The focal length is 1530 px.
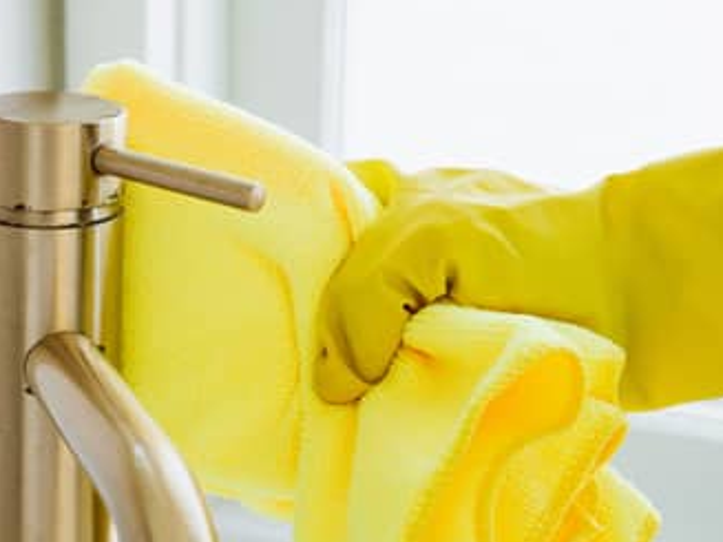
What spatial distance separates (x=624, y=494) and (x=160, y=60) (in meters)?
0.41

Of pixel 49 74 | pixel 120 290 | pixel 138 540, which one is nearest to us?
pixel 138 540

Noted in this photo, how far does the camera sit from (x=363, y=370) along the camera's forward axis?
1.70 ft

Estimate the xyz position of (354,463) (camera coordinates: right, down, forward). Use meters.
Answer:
(0.00, 0.06, 0.51)

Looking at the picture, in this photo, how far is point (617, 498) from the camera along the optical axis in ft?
1.75

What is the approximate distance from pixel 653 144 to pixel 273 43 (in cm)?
23

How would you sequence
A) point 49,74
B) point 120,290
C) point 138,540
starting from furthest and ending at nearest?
point 49,74
point 120,290
point 138,540

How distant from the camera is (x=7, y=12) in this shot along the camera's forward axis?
0.77m

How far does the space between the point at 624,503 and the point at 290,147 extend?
6.6 inches

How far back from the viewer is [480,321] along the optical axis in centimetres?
50

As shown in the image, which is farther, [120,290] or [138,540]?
[120,290]

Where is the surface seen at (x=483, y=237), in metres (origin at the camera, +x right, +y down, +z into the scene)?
(0.04, -0.01, 0.54)

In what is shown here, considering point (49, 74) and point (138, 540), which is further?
point (49, 74)

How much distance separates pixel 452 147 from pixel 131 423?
1.70 feet

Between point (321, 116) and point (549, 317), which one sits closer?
point (549, 317)

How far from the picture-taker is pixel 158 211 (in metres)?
0.53

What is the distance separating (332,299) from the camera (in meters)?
0.52

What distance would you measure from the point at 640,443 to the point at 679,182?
382 mm

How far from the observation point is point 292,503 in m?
0.56

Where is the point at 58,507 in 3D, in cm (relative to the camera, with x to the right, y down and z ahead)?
(-10, 8, 50)

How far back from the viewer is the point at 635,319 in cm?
56

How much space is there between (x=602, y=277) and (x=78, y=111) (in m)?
0.20

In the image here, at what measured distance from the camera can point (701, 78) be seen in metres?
0.89
